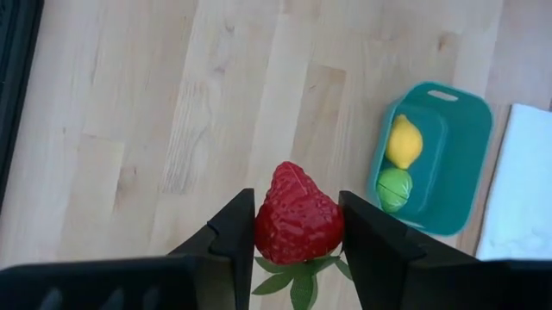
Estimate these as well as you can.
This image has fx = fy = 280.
Which is the closer of the two, point <141, 69> or the red strawberry at pixel <298, 215>?
Answer: red strawberry at pixel <298, 215>
From the camera, how far is point <255, 111>, in centimetres? Leave out the unit.
Answer: 32.7
For this image, determine the depth of point <469, 71>. Report lengths in centimetres. Leave out the unit.
Answer: 35.2
depth of point <332, 242>
Report lengths in centimetres. Leave out the unit.
Answer: 8.7
